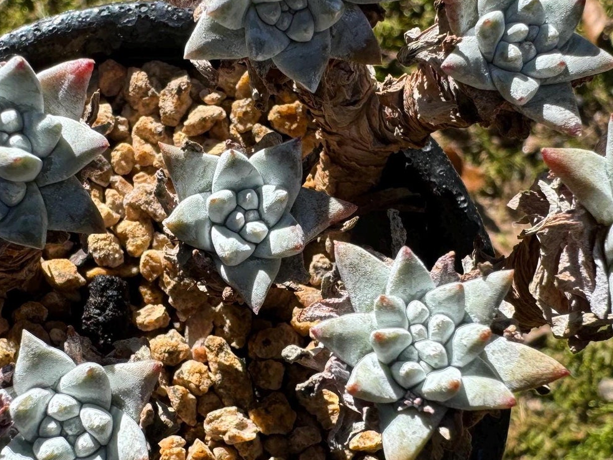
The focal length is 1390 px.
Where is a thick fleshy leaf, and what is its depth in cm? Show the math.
Pixel: (521, 364)
Opposite edges: (483, 351), (562, 377)
Size in the image = √((562 - 483)² + (377 - 351)²) = 83 px
Real size ≈ 1.3 cm
Distance = focal length · real size / size in the image = 1390 · 1.3 / 83 = 21.8 cm
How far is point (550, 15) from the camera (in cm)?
21.6
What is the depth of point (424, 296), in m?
0.215
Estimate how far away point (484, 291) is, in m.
0.214
